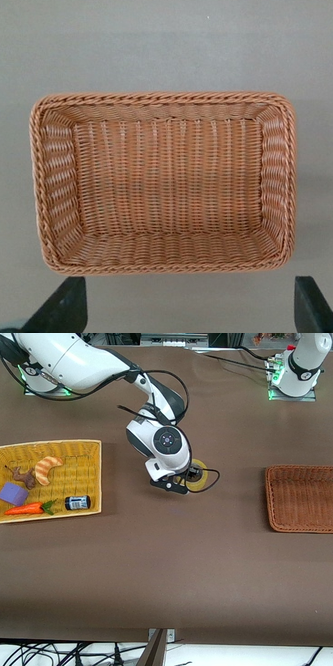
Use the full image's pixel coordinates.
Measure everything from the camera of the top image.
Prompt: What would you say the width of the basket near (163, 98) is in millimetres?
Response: 230 millimeters.

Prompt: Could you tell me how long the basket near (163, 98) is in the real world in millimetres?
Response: 325 millimeters.

